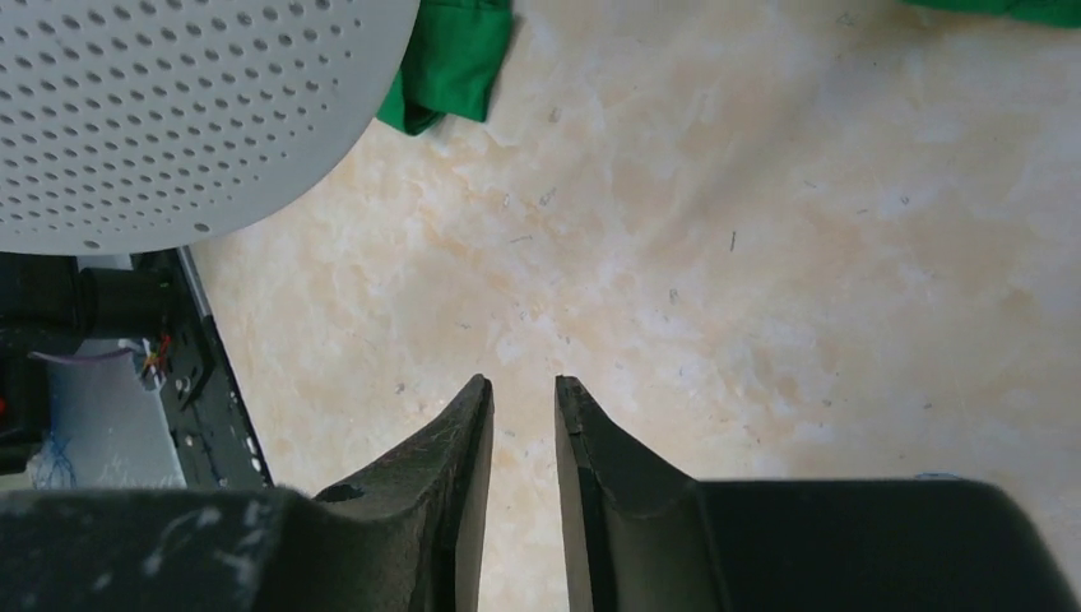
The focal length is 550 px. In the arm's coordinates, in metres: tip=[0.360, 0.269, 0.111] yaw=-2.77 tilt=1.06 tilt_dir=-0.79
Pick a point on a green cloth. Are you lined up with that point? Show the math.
Green cloth: at (459, 41)
Going straight down, the gripper lands at: (663, 372)
Error right in the picture: about -0.100 m
Error up in the picture: about 0.163 m
Picture right, in the arm's axes = (cos(yaw), sin(yaw)) = (cos(-2.77), sin(-2.77)) = (-0.932, -0.363)
Picture up, in the arm's axes = (-sin(yaw), cos(yaw)) = (0.363, -0.932)
Move = error right * picture right + error up * picture up = -0.100 * (-0.932, -0.363) + 0.163 * (0.363, -0.932) = (0.152, -0.116) m
Goal = tip + move = (0.360, 0.269) + (0.152, -0.116) = (0.512, 0.153) m
Distance to move = sqrt(0.152^2 + (-0.116)^2) = 0.191 m
Lined up (within 0.02 m)? 0.191 >= 0.02, so no
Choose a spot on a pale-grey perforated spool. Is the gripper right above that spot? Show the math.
Pale-grey perforated spool: at (189, 105)
Going straight down, the gripper lands at: (663, 372)
Error right in the picture: about -0.022 m
Error up in the picture: about 0.056 m
Picture right, in the arm's axes = (cos(yaw), sin(yaw)) = (cos(-2.77), sin(-2.77)) = (-0.932, -0.363)
Picture up, in the arm's axes = (-sin(yaw), cos(yaw)) = (0.363, -0.932)
Move = error right * picture right + error up * picture up = -0.022 * (-0.932, -0.363) + 0.056 * (0.363, -0.932) = (0.041, -0.044) m
Goal = tip + move = (0.360, 0.269) + (0.041, -0.044) = (0.401, 0.225) m
Distance to move = sqrt(0.041^2 + (-0.044)^2) = 0.060 m
Lined up (within 0.02 m)? 0.060 >= 0.02, so no
